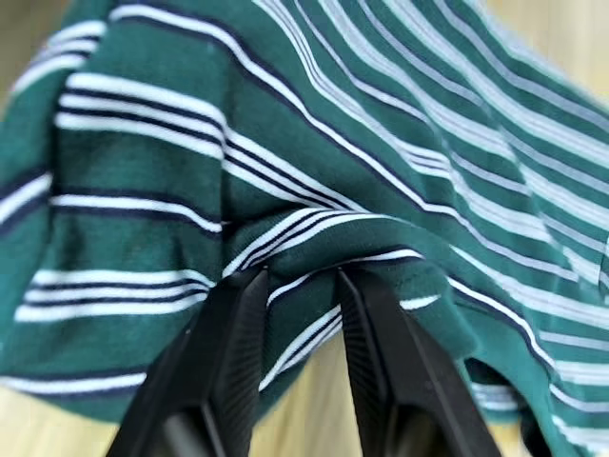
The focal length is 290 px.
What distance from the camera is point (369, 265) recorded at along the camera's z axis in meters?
0.099

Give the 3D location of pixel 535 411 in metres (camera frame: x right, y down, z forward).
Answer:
(0.111, 0.079, 0.138)

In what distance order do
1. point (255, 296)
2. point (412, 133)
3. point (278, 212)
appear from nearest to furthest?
1. point (255, 296)
2. point (278, 212)
3. point (412, 133)

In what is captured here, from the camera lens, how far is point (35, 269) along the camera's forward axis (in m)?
0.083

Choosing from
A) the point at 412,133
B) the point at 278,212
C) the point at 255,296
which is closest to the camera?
the point at 255,296

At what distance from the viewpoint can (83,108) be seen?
0.084m

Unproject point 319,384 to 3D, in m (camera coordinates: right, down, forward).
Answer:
(0.006, 0.058, 0.121)

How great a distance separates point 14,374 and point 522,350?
0.198 m

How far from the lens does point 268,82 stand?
0.097 meters

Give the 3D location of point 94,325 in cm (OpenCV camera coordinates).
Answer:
(-6.2, 2.3, 8.6)

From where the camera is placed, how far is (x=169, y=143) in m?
0.084

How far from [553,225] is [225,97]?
0.635 ft

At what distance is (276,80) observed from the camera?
0.324ft

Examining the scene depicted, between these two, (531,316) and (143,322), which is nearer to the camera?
(143,322)

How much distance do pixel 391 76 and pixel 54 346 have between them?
6.78 inches

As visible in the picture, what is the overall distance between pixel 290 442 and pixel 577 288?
176 millimetres

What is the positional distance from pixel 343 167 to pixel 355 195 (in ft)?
0.039

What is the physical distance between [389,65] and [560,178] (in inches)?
5.12

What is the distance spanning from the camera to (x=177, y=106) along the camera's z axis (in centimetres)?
8.3

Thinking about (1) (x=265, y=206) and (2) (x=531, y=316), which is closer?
(1) (x=265, y=206)

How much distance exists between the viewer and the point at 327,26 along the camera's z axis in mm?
128

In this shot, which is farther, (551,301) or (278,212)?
(551,301)

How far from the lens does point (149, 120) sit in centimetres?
8.3
